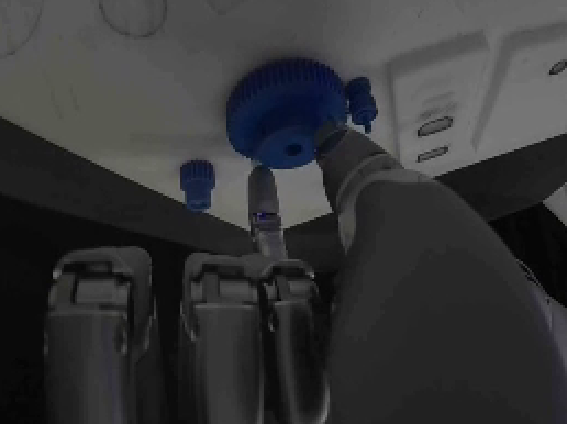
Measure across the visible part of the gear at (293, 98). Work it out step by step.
Real span: about 5.2 cm
Endpoints: (245, 156), (322, 64)
Apparent span = sqrt((322 - 245)^2 + (156 - 64)^2) = 120 px
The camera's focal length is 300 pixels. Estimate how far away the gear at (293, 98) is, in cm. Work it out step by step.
Depth = focal length * real span / apparent span = 300 * 5.2 / 120 = 13.0 cm
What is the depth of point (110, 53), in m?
0.09
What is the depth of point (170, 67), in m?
0.10
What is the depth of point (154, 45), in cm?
9.2
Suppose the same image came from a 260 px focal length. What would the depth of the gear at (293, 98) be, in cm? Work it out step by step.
Depth = focal length * real span / apparent span = 260 * 5.2 / 120 = 11.3 cm
